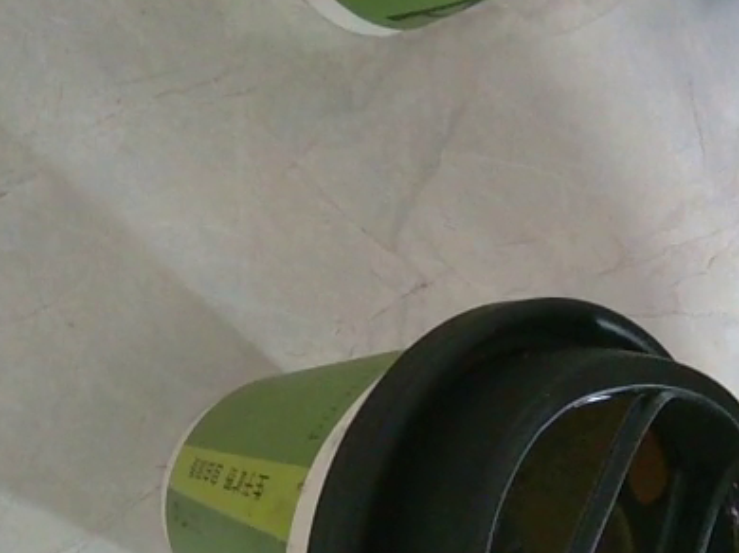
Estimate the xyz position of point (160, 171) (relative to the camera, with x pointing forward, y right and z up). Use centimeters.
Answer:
(20.6, -5.4, 2.7)

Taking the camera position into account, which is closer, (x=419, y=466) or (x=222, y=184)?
(x=419, y=466)

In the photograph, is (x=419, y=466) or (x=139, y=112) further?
(x=139, y=112)

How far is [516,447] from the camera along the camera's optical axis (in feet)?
0.31

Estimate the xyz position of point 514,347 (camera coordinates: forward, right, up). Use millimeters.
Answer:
(117, 23, -11)

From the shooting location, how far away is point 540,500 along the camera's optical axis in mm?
107

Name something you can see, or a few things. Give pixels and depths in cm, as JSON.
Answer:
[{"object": "table", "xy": [82, 173], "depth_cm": 19.5}]

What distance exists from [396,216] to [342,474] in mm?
152

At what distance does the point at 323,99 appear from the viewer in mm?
235

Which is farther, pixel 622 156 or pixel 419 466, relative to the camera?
pixel 622 156

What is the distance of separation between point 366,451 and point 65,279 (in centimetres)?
11.7

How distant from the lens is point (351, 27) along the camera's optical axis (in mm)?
241

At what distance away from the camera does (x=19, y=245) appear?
0.18 meters

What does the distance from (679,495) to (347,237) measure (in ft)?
0.45

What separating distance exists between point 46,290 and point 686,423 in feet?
0.49

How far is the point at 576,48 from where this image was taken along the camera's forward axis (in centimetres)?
30.4

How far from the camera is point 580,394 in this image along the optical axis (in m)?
0.10

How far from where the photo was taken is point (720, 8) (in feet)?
1.21
